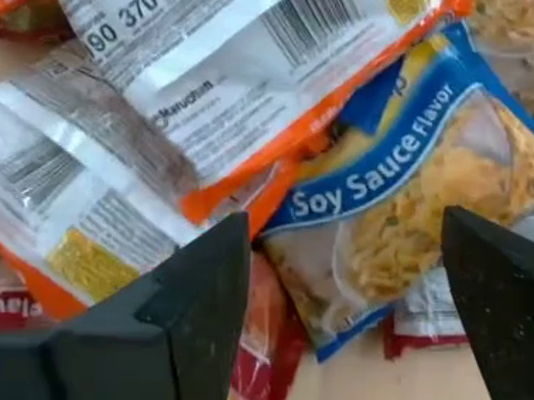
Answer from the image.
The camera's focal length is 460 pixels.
I'm aiming for the blue Soy Sauce packet at (411, 188): left or right from here? Format: JSON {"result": "right"}
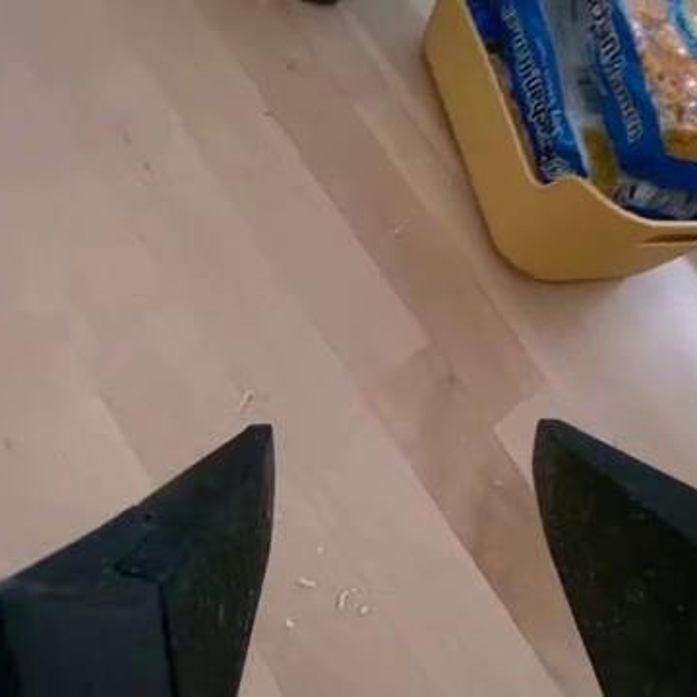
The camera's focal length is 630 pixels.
I'm aiming for the yellow bin at (562, 194): left or right from here? Format: JSON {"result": "right"}
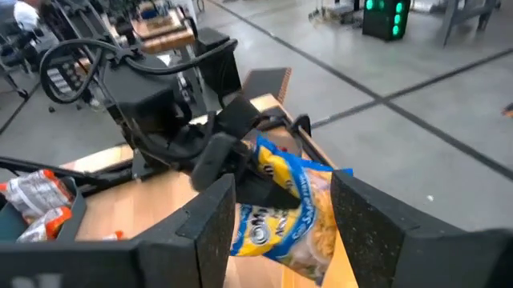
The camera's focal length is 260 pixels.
I'm aiming for the packet at (305, 218): left or right from here? Format: JSON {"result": "right"}
